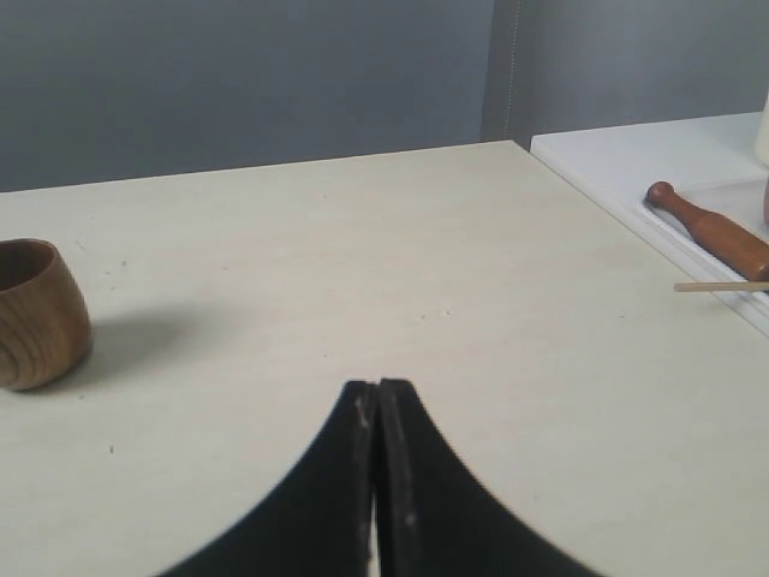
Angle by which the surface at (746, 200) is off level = 2 deg
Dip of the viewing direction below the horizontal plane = 36 deg
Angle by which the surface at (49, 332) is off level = 84 deg
